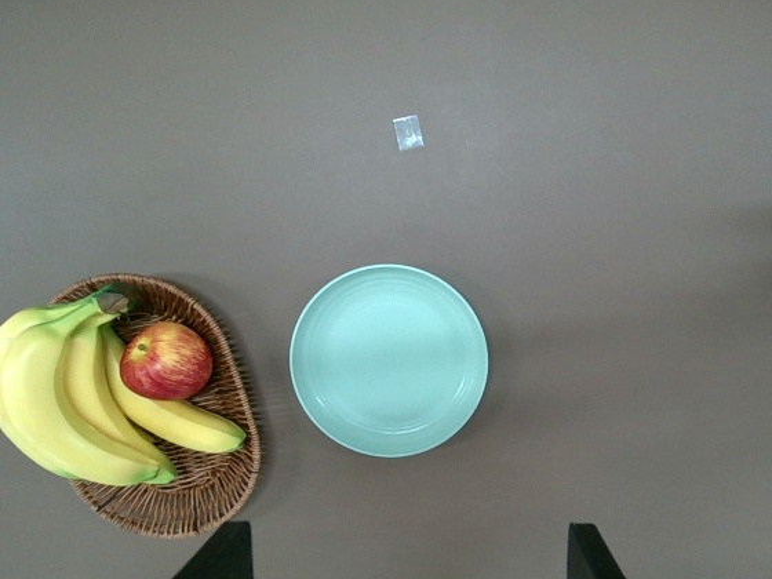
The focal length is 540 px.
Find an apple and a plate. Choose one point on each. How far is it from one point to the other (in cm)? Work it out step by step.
Apple: pixel (167, 361), depth: about 47.6 cm
Plate: pixel (388, 341), depth: about 54.6 cm
Offset across the image: about 19.1 cm
Depth offset = 54.6 - 47.6 = 7.0 cm
Straight-line distance = sqrt(offset across the image^2 + depth offset^2) = sqrt(19.1^2 + 7.0^2) = 20.3 cm
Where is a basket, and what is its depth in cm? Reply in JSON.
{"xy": [212, 485], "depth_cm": 56.5}
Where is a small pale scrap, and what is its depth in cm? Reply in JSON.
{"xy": [408, 134], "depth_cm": 51.3}
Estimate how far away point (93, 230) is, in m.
0.526
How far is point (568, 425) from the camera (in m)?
0.571
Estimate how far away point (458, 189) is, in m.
0.523
